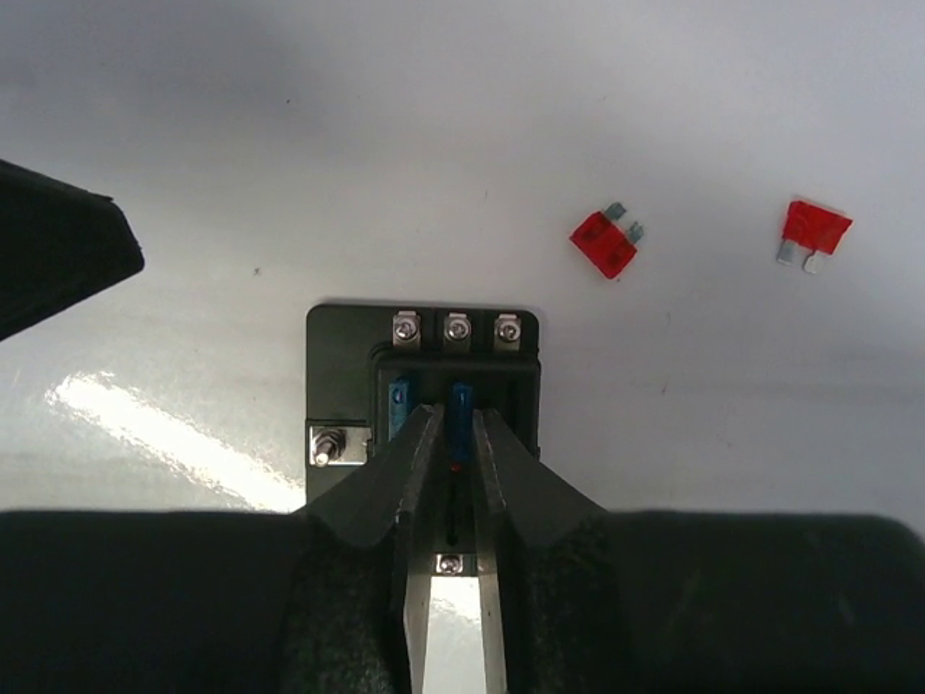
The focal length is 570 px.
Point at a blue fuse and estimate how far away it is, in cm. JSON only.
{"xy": [464, 396], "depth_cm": 15.8}
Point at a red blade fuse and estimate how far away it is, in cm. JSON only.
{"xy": [609, 237], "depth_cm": 17.4}
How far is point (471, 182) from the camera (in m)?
0.173
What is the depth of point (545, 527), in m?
0.073
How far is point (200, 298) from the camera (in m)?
0.172
